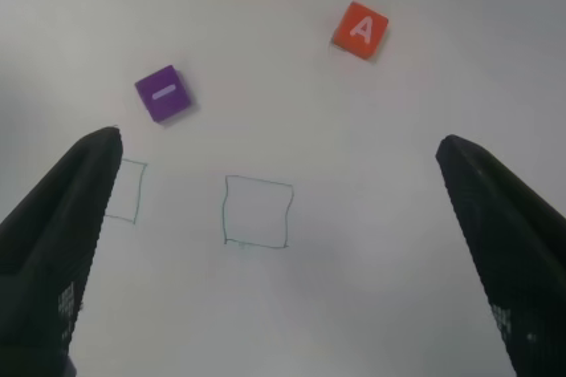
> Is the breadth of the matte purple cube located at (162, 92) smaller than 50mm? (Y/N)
Y
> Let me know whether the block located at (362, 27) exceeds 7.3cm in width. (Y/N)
N
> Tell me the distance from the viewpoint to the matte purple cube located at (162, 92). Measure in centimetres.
About 29.7cm
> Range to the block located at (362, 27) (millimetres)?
About 305mm
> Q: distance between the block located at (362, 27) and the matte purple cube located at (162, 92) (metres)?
About 0.148m
